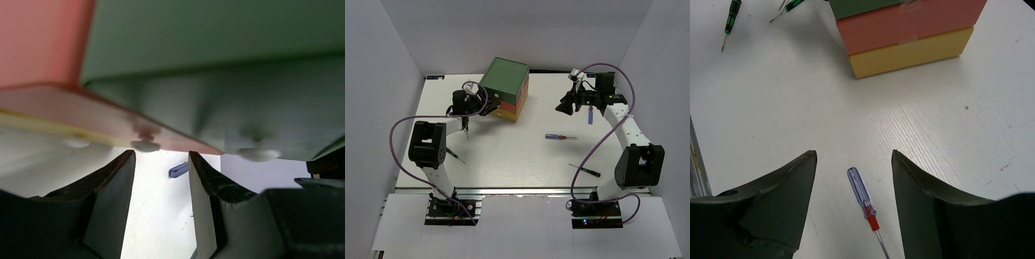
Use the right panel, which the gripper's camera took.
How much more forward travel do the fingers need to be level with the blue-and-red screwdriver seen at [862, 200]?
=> Approx. 1.9 in.
